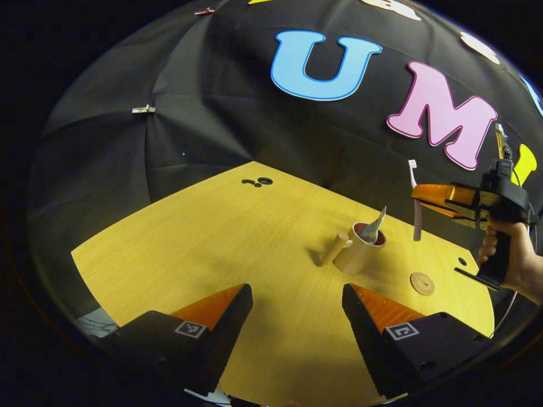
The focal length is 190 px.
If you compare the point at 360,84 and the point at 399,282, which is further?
the point at 360,84

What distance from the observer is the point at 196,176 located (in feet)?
2.378

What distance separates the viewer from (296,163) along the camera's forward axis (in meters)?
0.652

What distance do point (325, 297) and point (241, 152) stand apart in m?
0.639

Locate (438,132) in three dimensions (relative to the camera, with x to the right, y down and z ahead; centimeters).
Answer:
(47.3, -24.5, 32.6)

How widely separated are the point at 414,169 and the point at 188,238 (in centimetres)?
65.0

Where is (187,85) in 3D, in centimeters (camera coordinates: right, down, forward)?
(-34.5, -50.3, 50.3)

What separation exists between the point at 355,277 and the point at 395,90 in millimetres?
571

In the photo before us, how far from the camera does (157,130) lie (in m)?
0.540

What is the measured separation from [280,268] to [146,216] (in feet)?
1.057

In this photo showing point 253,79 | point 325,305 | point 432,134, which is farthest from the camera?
point 253,79

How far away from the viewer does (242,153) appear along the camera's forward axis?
2.324 ft

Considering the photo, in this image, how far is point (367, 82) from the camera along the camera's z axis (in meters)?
0.363

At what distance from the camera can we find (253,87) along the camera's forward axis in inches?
20.62

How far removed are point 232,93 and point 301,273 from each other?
2.274ft

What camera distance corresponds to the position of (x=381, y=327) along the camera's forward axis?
65 mm

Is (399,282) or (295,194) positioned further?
(295,194)

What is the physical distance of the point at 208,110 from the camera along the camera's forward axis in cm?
60.1

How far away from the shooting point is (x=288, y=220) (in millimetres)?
453

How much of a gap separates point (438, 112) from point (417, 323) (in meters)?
0.594

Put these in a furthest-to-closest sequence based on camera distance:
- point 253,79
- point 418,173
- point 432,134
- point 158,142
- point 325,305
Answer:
point 158,142 → point 253,79 → point 418,173 → point 432,134 → point 325,305

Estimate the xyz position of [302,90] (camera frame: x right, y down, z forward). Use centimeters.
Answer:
(7.9, -39.6, 46.2)
